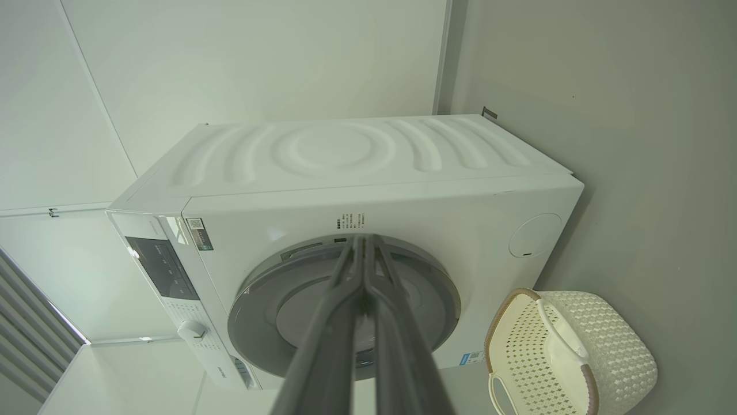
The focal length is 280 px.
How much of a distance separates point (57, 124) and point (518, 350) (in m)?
1.483

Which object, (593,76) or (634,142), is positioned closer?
(634,142)

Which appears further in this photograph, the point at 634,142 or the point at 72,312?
the point at 72,312

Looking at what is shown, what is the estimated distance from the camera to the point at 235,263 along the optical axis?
0.483m

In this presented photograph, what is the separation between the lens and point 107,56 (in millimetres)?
800

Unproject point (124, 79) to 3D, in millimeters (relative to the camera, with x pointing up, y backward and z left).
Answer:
(396, -836, 747)

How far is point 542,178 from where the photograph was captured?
518 millimetres

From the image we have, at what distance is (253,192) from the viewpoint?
44.8 cm

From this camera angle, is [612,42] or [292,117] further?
[292,117]

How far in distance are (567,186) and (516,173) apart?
0.085m

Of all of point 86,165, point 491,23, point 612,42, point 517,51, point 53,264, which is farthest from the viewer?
point 53,264

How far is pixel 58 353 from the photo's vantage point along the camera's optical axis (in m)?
1.242

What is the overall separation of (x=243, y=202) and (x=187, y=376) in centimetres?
130.7

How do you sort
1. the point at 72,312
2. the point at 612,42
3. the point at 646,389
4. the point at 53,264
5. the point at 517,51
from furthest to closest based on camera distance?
1. the point at 72,312
2. the point at 53,264
3. the point at 517,51
4. the point at 612,42
5. the point at 646,389

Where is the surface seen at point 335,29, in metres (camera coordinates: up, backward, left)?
(0.541, -0.852, 0.099)

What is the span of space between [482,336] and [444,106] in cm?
76.3

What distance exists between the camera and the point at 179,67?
0.844 m

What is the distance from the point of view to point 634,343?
42.8 centimetres

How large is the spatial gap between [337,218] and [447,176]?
209mm

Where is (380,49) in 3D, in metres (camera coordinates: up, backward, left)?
(0.504, -0.894, -0.038)

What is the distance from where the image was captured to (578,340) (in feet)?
1.367

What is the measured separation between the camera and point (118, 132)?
2.987 feet

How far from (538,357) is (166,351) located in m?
1.605
